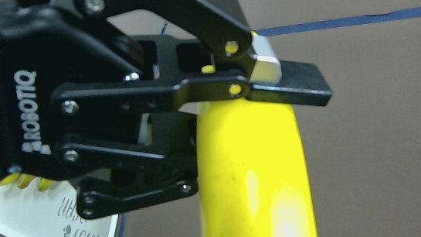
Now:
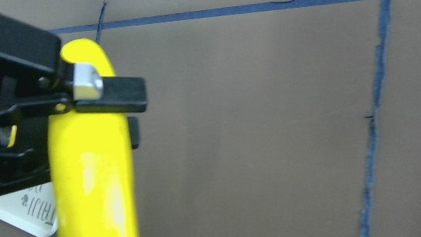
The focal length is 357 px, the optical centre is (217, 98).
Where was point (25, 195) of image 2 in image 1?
[68, 226]
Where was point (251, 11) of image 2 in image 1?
[341, 25]
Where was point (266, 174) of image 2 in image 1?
[371, 206]
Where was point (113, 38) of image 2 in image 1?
hidden
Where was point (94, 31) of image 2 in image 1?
hidden
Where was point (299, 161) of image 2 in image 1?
[415, 191]
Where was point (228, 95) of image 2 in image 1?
[316, 116]
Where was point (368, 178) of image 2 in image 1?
out of view
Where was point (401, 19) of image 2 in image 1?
out of view
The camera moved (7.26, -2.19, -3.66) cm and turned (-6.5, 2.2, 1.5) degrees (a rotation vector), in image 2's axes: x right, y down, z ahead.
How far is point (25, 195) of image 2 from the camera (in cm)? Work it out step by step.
In image 1: (68, 226)
Lens distortion: small
With the camera's turn undone = (68, 226) rotated by (6.5, -2.2, -1.5) degrees = (60, 187)
Disparity in x = 60 − 25 = 35 px
Pixels from centre = 60 − 217 = -157 px
Depth = (focal length × move right − pixels from centre × move ahead) ÷ disparity = (357 × 7.26 − (-157) × (-3.66)) ÷ 35 = (2591.82 − 574.62) ÷ 35 = 2017.2 ÷ 35 = 57.6 cm
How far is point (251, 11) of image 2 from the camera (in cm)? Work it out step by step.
In image 1: (341, 25)
Lens distortion: small
With the camera's turn undone = (341, 25) rotated by (6.5, -2.2, -1.5) degrees = (327, -20)
Disparity in x = 327 − 251 = 76 px
Pixels from centre = 327 − 217 = 110 px
Depth = (focal length × move right − pixels from centre × move ahead) ÷ disparity = (357 × 7.26 − 110 × (-3.66)) ÷ 76 = (2591.82 − (-402.6)) ÷ 76 = 2994.42 ÷ 76 = 39.4 cm
